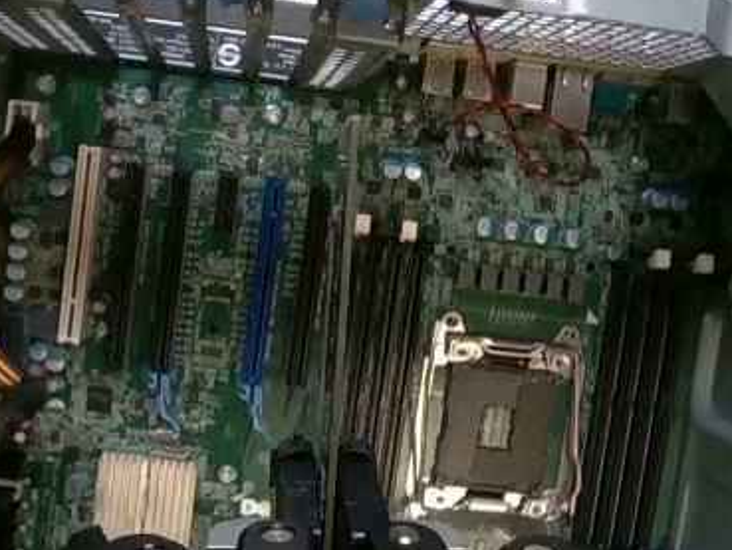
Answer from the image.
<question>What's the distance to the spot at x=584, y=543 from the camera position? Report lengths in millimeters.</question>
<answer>I'd estimate 385 mm.</answer>
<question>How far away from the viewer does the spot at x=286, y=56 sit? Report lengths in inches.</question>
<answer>That's 11.1 in.</answer>
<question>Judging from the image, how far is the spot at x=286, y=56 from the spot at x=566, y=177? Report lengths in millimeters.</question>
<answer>Approximately 153 mm.</answer>
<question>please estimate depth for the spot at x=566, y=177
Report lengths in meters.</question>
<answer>It's roughly 0.372 m from the lens.</answer>
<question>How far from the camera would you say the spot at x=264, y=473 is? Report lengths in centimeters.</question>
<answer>Looks like 36.0 cm.</answer>
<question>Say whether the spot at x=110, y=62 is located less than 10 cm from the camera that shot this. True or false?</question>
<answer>false</answer>
